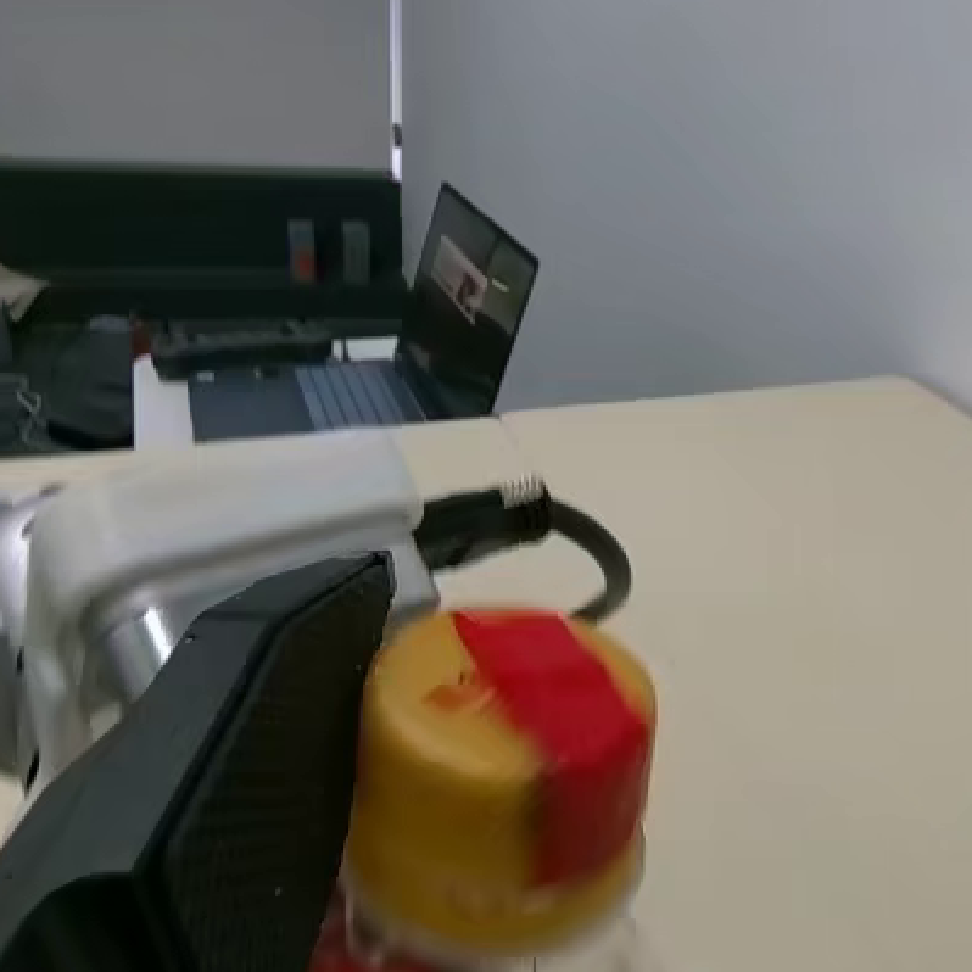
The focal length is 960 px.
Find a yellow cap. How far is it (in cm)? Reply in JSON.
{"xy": [507, 722], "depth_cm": 8.2}
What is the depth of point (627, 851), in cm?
8.8
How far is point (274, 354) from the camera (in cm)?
96.3
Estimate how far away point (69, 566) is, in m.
0.108
